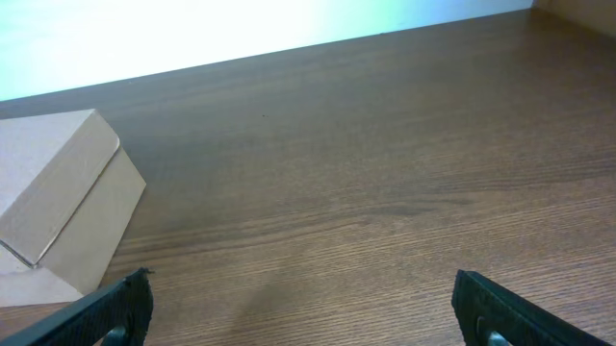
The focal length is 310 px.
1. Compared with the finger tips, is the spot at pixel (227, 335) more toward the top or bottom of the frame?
bottom
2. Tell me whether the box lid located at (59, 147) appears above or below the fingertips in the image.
above
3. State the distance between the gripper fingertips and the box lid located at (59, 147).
24.2 centimeters
